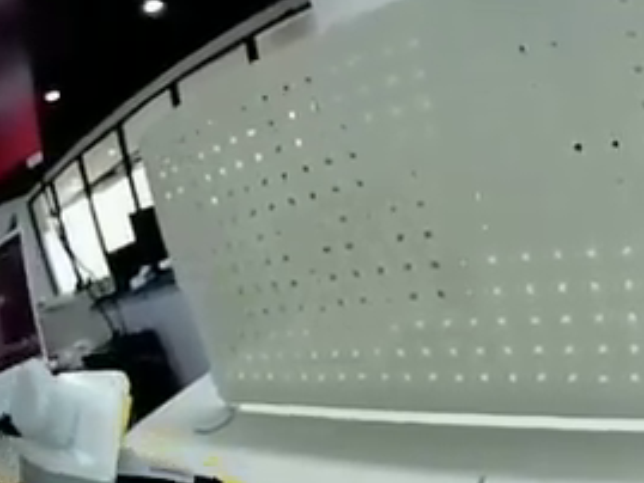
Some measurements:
### How far from the camera would you say point x=130, y=321 is in cm? No need to be exact.
roughly 271 centimeters

### For point x=163, y=192 and point x=82, y=237, whose distance to the camera is larger?
point x=82, y=237

### What depth does the camera see point x=621, y=63 at in cm? No need to be exact.
roughly 28 centimeters

